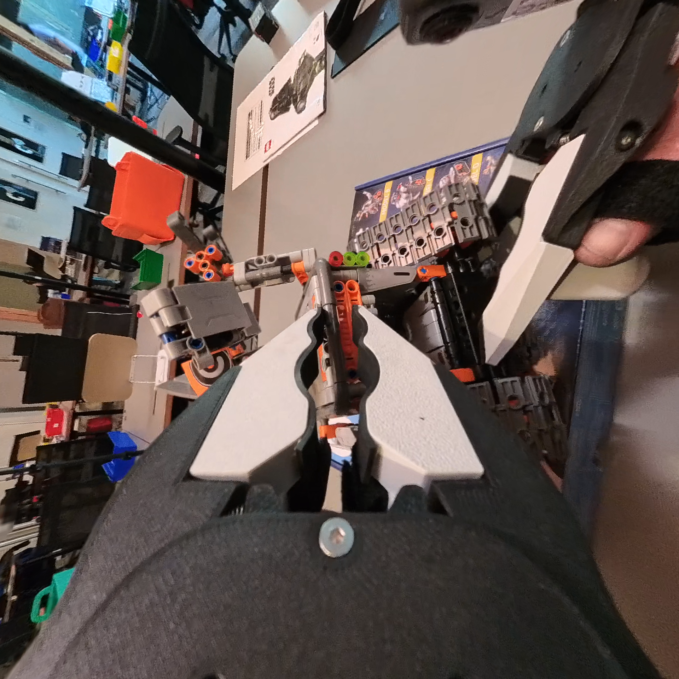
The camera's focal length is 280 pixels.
- Estimate how far the brick-built robot model seen at 375,286 lies from the small green bin seen at 148,268 in the physical scene. (in cm) Return JSON.
- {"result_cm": 203.4}
- Work out how far the small green bin seen at 148,268 is from the camera's viewpoint. (in cm) Return JSON.
- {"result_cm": 175.5}
- Out of the bench seen at 386,121 and the white instruction booklet seen at 283,99, which is closer in? Return JSON.
- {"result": "bench"}
- Need the camera-distance difference: the orange bin seen at 146,198 minus the surface at 627,377. (in cm) Return JSON.
- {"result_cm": 136.6}
- Identify whichever of the brick-built robot model seen at 375,286 and the surface at 422,141 lies farther from the camera. Return JSON.
- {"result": "surface at 422,141"}
- How far off is the surface at 300,120 from whoever took this picture? (in cm) Return JSON.
- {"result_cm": 51.3}
- How far away does the surface at 165,286 sit from the point where this was shot? (in cm) Return JSON.
- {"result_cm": 173.7}
